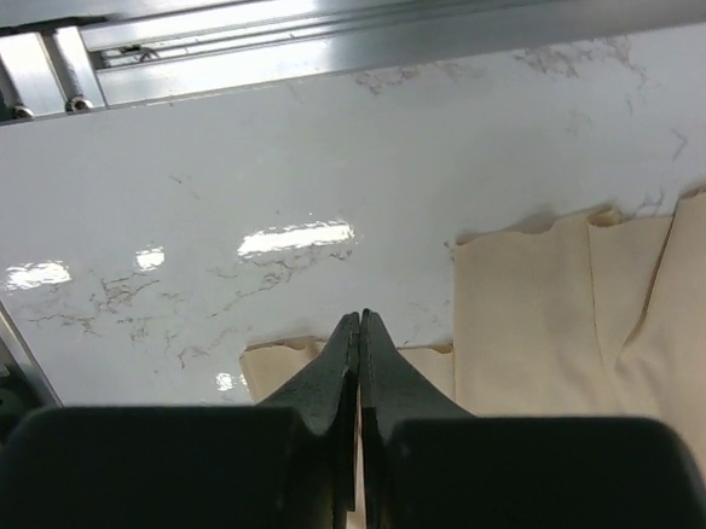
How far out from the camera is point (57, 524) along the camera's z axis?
3.0 centimetres

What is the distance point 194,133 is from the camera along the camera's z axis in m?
0.220

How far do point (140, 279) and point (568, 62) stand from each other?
0.780ft

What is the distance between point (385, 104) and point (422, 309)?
0.115 metres

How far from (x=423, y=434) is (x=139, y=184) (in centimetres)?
23.2

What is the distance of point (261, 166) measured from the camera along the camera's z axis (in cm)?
22.8

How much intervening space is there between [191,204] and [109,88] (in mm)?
67

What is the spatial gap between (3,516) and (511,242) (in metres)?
0.244

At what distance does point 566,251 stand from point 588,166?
4.7 centimetres

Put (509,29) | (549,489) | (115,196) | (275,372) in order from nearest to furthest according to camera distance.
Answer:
(549,489)
(509,29)
(115,196)
(275,372)

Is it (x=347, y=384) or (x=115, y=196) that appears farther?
(x=115, y=196)

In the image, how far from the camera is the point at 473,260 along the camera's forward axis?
253 millimetres

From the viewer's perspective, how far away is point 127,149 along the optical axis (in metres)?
0.223

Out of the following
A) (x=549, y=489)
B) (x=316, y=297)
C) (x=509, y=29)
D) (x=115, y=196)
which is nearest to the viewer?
(x=549, y=489)

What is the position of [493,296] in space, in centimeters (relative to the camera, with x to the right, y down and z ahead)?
(7.9, 1.8, 26.4)

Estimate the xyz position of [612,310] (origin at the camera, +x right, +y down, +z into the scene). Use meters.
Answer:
(0.151, 0.027, 0.270)

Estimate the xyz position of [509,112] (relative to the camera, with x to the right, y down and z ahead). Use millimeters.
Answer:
(72, -70, 217)

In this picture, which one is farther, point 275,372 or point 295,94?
point 275,372

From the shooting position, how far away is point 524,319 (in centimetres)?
27.2

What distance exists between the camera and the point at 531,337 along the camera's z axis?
278 millimetres

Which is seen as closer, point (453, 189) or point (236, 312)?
point (453, 189)

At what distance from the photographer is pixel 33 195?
234mm

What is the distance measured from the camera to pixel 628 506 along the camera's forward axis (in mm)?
30
